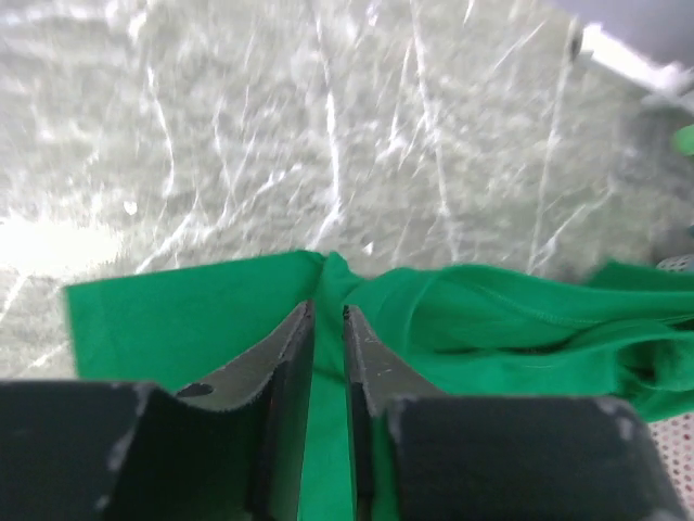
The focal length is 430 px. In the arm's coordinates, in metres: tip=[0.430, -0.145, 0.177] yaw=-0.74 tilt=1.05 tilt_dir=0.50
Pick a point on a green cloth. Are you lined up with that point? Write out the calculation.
Green cloth: at (437, 328)
Spot straight below the gripper: (221, 304)
Error right in the image ~ 0.150 m
Error up in the image ~ -0.016 m
Image right, in the arm's axes = (cos(yaw), sin(yaw)) = (cos(-0.74), sin(-0.74)) = (0.738, -0.674)
Image up, in the arm's axes = (-sin(yaw), cos(yaw)) = (0.674, 0.738)
Move = error right * image right + error up * image up = 0.150 * (0.738, -0.674) + (-0.016) * (0.674, 0.738) = (0.100, -0.113) m
New position = tip + move = (0.430, -0.145) + (0.100, -0.113) = (0.530, -0.258) m
Length of the move = sqrt(0.100**2 + (-0.113)**2) = 0.151 m
Lined up (within 0.02 m)? 0.151 >= 0.02, so no
